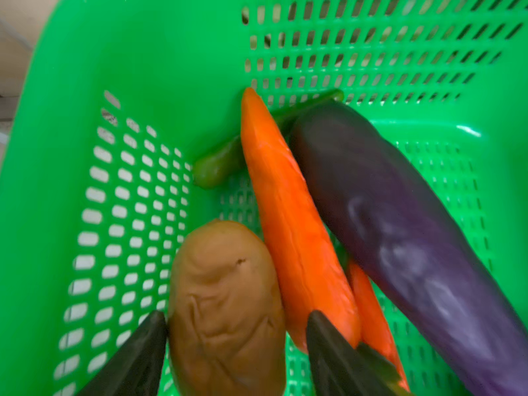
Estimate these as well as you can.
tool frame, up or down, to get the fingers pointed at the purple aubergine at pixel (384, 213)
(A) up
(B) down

A

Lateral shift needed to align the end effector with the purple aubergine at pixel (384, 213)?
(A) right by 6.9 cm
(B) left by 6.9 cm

A

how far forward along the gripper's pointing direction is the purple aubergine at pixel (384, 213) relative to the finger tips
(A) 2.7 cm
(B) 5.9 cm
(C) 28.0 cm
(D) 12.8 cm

A

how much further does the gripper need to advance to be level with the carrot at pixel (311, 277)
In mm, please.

15 mm.

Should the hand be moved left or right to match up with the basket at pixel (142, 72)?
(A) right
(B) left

B

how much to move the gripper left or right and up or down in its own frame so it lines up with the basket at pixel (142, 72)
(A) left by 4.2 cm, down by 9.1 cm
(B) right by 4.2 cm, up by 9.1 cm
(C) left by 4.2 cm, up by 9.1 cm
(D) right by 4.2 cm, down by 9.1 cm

C

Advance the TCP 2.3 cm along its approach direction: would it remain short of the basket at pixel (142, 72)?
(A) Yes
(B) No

A

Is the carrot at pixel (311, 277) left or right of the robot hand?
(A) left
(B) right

B

